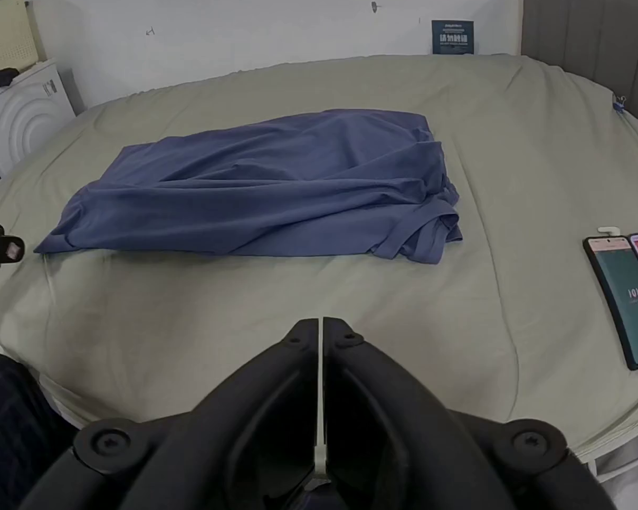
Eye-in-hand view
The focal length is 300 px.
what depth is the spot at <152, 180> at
~45.3 cm

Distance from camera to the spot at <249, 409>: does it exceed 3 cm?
yes

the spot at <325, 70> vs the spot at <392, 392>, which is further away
the spot at <325, 70>

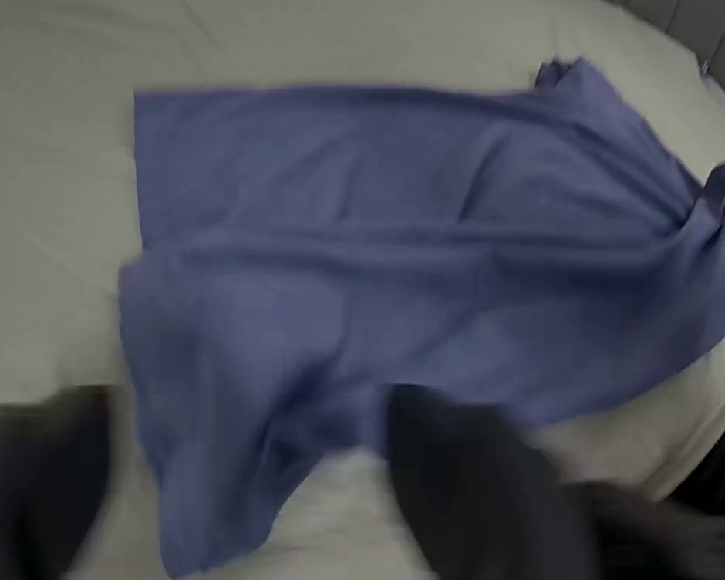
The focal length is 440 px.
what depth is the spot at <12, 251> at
~19.8 cm

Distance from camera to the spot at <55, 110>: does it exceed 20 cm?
yes

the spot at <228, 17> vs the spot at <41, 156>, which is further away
the spot at <228, 17>

